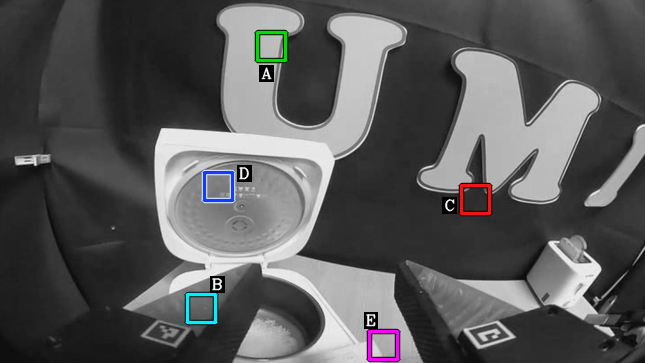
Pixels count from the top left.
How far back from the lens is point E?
Depth: 50.0 centimetres.
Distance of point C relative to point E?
About 39.9 centimetres, straight-line.
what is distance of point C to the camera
Approximately 53.4 centimetres.
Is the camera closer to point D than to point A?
yes
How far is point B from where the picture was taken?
Roughly 10.2 centimetres from the viewpoint.
